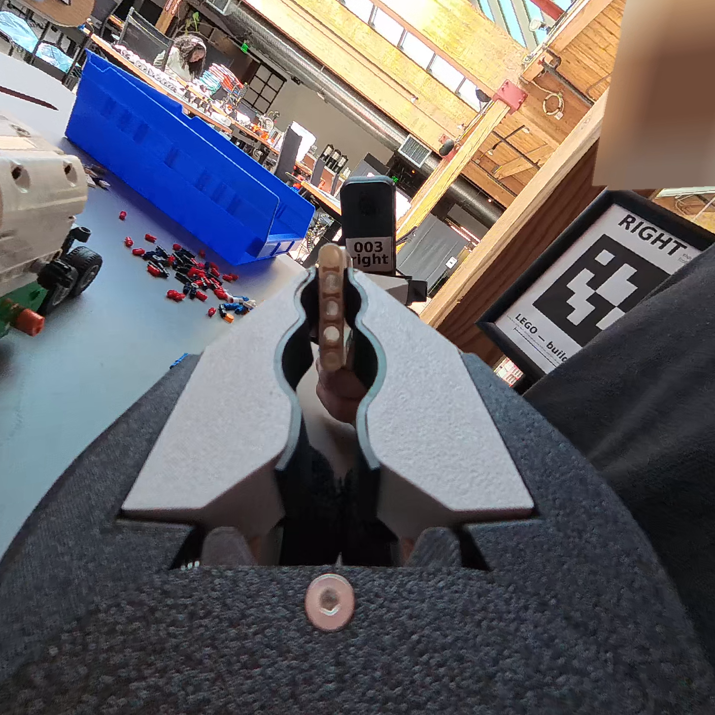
Work out how far the framed marker card at pixel (x=587, y=290) is from the camera's viewpoint.
[A] 0.655 meters
[B] 0.377 meters
[C] 0.217 meters
[D] 1.136 meters
[A]
Work out how far the blue bin at pixel (x=186, y=158) is from the camera's viewpoint.
[A] 0.238 meters
[B] 0.443 meters
[B]
Work out how far the white holed beam at pixel (x=332, y=308) is from the camera's viewpoint.
[A] 0.068 meters
[B] 0.127 meters
[B]
Work out how far the point at (x=92, y=437) is from the camera's viewpoint.
[A] 0.337 meters
[B] 0.102 meters
[C] 0.186 meters
[C]
Work out how far the point at (x=132, y=711) is from the camera's viewpoint.
[A] 0.063 meters
[B] 0.044 meters
[C] 0.129 meters
[D] 0.090 meters
[B]
Work out how far the point at (x=148, y=183) is from the camera's viewpoint.
[A] 0.307 meters
[B] 0.464 meters
[B]
